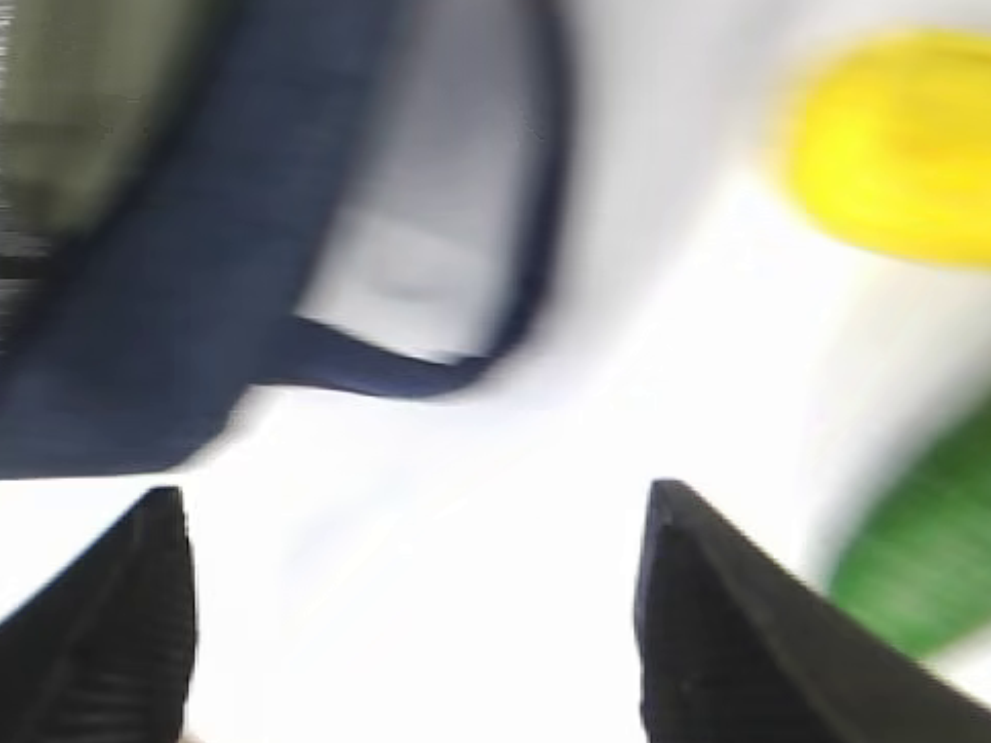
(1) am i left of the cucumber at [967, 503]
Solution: Yes.
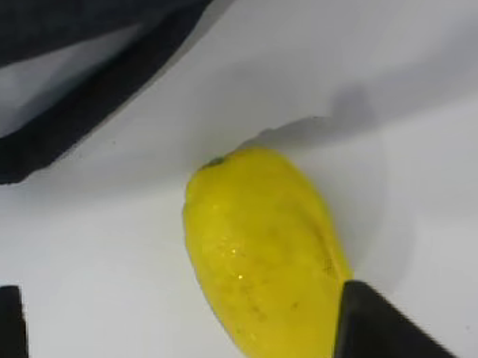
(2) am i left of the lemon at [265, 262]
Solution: Yes.
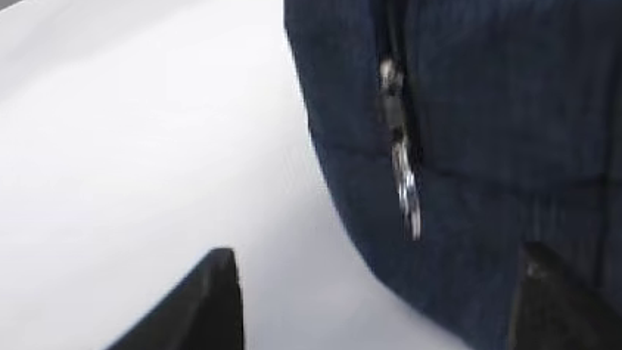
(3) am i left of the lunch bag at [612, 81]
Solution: Yes.
